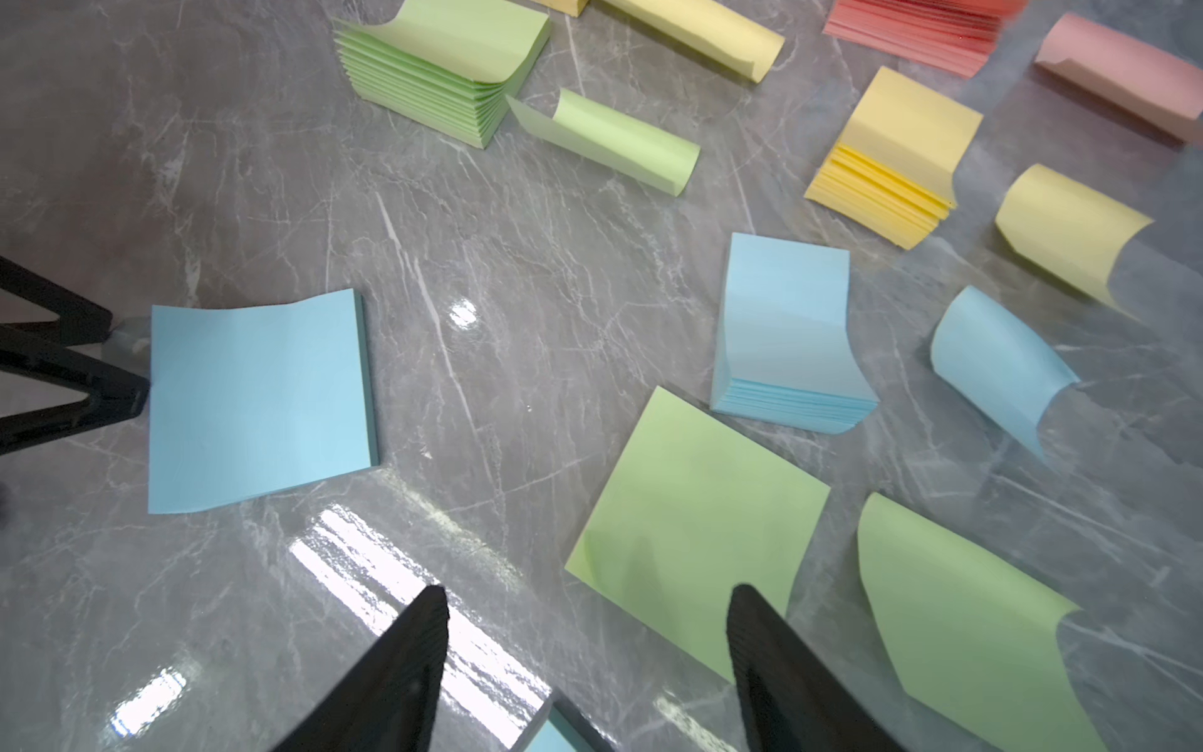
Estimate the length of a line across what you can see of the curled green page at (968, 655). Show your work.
Actual span ≈ 5.9 cm
Edge pixels: (936, 711), (1020, 570)
Apparent span = √((1020 - 936)² + (711 - 570)²) = 164 px
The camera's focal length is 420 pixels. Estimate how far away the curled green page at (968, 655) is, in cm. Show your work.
Distance from the camera = focal length · actual span / apparent span = 420 · 5.9 / 164 = 15.1 cm
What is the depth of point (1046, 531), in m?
0.166
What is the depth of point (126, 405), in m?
0.158
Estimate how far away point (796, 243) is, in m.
0.188
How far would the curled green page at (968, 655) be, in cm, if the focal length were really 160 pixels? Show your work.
Distance from the camera = focal length · actual span / apparent span = 160 · 5.9 / 164 = 5.8 cm
